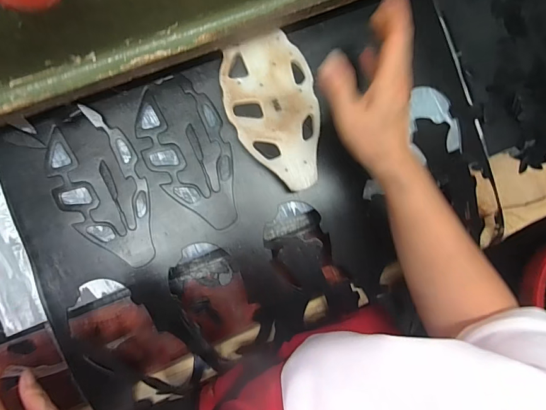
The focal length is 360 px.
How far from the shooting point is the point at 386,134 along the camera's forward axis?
0.327 m

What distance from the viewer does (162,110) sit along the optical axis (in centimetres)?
40.4

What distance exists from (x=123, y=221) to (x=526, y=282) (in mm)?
944

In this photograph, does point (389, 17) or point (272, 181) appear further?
point (272, 181)

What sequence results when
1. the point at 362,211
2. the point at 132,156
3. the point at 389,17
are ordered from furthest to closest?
the point at 362,211 > the point at 132,156 > the point at 389,17

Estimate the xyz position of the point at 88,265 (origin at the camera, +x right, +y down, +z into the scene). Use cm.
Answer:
(-20.0, 6.6, 39.4)

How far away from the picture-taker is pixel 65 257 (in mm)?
390

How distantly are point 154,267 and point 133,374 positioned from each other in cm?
14.9

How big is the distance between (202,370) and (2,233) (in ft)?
0.868

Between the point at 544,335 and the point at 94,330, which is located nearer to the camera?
the point at 544,335

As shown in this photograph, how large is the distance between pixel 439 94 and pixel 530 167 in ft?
0.635

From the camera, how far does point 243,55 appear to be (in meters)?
0.397

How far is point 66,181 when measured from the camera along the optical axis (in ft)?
1.292

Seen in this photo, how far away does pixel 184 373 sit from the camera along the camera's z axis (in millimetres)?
435

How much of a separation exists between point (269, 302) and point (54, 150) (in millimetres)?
293

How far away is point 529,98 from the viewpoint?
503 mm

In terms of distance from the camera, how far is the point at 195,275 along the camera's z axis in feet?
1.479

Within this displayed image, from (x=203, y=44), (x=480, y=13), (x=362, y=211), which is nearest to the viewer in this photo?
(x=203, y=44)

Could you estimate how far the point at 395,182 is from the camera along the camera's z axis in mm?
339

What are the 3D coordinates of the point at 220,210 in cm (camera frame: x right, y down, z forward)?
(-6.0, 0.7, 41.0)

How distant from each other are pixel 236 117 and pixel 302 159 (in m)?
0.085

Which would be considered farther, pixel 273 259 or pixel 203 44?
pixel 273 259

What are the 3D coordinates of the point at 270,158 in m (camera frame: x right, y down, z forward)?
(-0.002, -0.051, 0.397)
